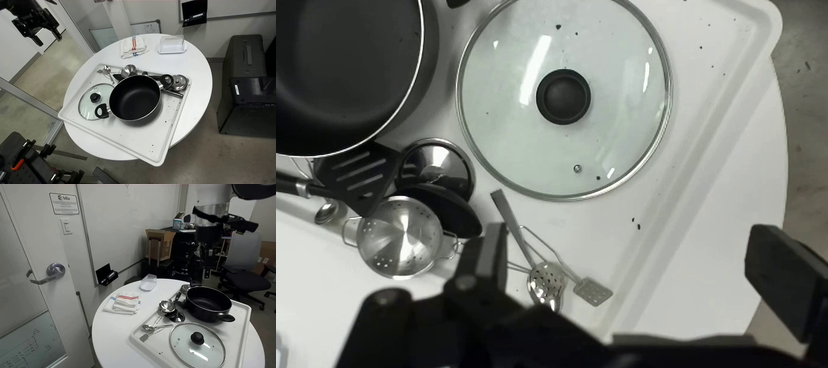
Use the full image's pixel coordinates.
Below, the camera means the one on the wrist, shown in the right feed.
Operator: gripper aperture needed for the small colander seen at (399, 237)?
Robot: roughly 0.101 metres
